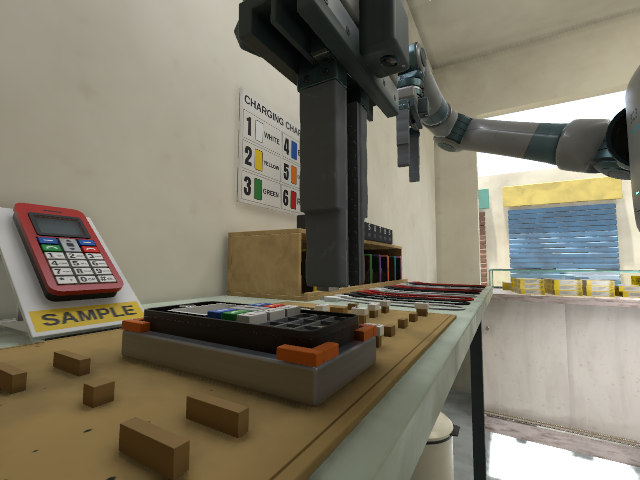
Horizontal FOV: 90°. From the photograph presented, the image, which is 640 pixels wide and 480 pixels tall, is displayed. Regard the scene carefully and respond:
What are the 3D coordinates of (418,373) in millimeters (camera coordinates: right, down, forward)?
(55, 75, 178)

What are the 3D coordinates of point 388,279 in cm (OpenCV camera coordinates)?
(19.2, 11.1, 89.2)

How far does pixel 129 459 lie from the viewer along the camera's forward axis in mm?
92

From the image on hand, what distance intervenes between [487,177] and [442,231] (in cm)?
676.6

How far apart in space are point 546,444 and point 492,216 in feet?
24.062

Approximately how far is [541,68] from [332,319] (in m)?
2.828

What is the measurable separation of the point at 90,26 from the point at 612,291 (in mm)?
2253

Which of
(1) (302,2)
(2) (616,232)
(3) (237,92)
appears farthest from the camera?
(2) (616,232)

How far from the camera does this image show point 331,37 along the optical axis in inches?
6.46

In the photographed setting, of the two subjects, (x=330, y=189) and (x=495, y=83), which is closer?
(x=330, y=189)

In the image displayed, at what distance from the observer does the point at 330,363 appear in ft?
0.445

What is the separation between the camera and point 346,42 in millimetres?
171

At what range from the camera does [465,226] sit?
2.390m

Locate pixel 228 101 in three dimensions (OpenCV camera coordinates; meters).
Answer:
(-0.181, -0.275, 0.632)

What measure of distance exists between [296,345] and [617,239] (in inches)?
361.47

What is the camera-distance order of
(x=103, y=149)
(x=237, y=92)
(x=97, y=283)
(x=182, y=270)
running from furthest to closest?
(x=237, y=92) → (x=182, y=270) → (x=103, y=149) → (x=97, y=283)

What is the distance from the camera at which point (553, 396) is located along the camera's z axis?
67.29 inches

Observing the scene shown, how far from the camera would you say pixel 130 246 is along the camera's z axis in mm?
458

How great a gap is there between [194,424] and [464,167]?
104.27 inches

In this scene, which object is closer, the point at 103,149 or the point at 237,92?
the point at 103,149

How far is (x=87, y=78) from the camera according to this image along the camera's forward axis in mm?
417

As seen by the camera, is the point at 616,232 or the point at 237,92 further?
the point at 616,232

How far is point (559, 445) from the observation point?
1611mm
